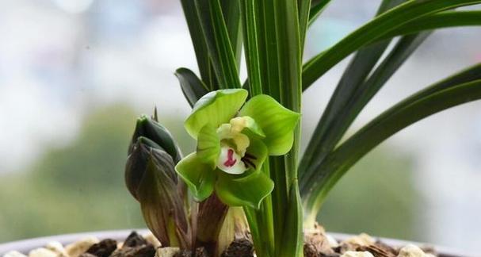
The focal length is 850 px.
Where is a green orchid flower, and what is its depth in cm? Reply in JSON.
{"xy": [235, 146], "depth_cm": 26.3}
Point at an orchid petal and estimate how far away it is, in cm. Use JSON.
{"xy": [215, 109], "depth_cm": 25.7}
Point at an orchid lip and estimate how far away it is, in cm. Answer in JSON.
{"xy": [230, 161], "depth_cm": 25.9}
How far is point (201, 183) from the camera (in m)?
0.261
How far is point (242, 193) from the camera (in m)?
0.263
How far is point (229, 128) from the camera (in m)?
0.260
